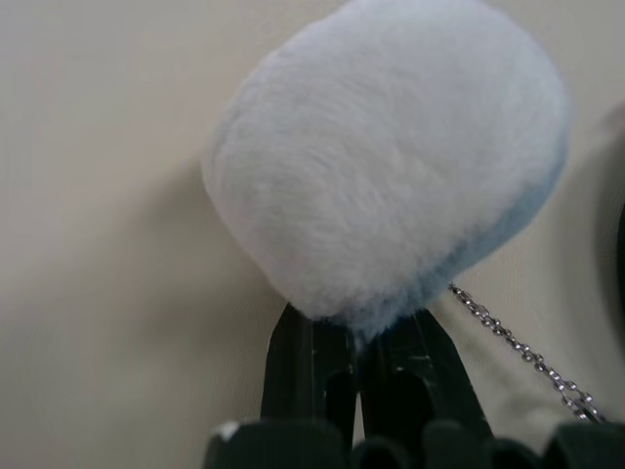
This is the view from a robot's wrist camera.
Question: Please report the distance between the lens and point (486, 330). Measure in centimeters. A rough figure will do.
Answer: about 11 centimeters

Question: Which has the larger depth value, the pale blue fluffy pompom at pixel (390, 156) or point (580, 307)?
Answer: point (580, 307)

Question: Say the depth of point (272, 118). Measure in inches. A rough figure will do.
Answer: about 3 inches

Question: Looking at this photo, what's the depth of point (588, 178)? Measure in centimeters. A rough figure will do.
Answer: about 13 centimeters

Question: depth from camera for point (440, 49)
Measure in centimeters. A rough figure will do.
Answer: about 7 centimeters

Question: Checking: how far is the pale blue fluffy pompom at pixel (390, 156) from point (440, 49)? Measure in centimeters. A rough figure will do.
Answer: about 2 centimeters

